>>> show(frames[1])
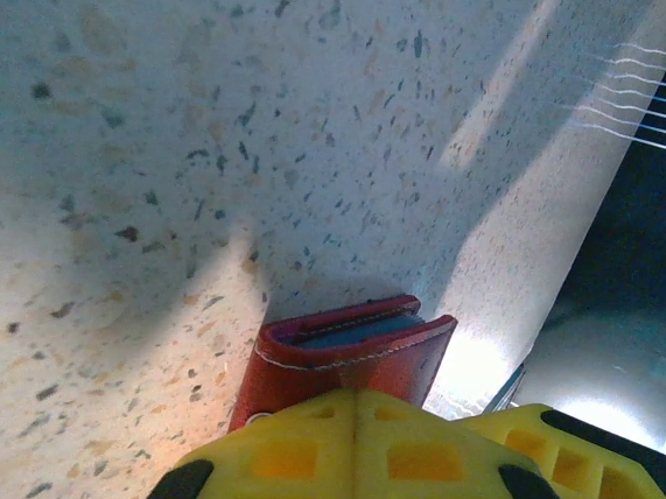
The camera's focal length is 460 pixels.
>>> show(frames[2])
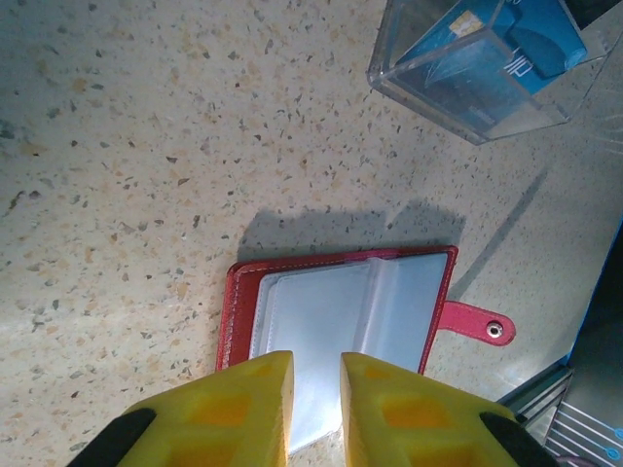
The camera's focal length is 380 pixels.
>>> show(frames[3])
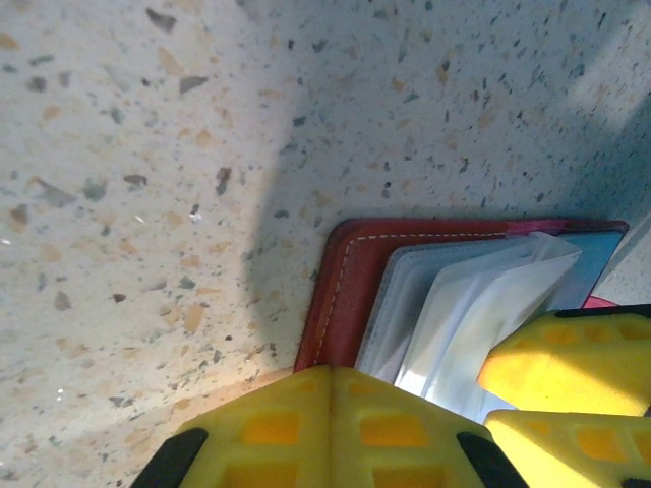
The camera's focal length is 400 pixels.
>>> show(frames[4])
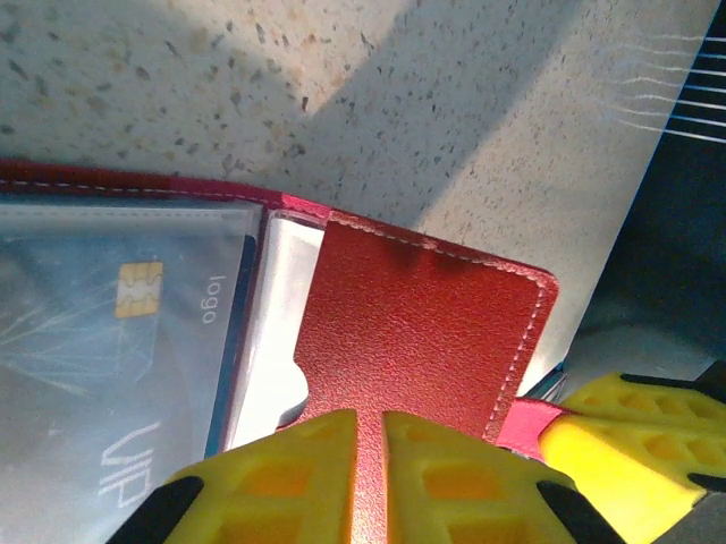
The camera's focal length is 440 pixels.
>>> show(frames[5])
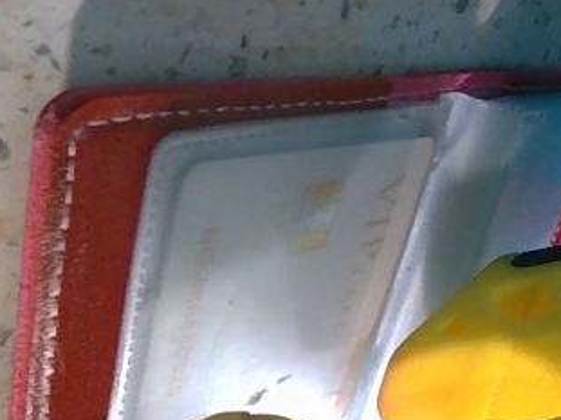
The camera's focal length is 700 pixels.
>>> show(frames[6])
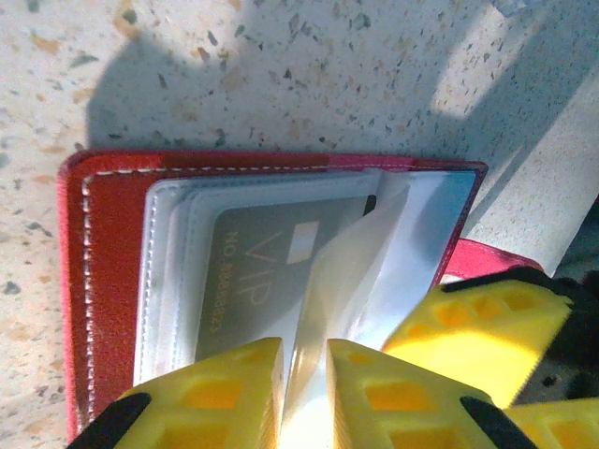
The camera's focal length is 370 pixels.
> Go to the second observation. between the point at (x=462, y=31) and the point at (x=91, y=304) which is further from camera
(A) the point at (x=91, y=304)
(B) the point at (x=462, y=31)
B
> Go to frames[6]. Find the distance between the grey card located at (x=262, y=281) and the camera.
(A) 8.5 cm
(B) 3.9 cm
A
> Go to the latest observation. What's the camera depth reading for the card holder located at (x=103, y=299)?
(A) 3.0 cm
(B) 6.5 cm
B
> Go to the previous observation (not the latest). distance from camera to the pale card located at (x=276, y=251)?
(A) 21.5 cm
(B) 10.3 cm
B
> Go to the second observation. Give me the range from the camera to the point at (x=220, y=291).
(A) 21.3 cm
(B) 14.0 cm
B
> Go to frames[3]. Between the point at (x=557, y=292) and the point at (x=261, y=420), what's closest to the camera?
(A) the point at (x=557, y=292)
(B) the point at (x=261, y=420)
B
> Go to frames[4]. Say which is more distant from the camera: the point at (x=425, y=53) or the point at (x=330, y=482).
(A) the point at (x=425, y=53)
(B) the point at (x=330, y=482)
A
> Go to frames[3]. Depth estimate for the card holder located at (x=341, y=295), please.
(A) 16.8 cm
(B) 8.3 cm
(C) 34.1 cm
B
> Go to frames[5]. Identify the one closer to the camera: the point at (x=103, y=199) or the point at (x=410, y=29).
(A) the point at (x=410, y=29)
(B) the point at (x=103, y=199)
B
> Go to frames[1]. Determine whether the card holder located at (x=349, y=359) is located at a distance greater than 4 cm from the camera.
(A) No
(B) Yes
B
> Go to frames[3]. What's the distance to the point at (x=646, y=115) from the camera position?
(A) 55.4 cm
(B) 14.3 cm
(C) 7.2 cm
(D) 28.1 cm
B
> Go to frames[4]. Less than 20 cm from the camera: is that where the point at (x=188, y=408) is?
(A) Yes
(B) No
A
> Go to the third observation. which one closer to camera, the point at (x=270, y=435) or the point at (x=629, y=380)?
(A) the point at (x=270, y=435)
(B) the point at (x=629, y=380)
A
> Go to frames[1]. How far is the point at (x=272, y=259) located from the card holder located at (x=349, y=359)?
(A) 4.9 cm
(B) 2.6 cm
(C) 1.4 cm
B
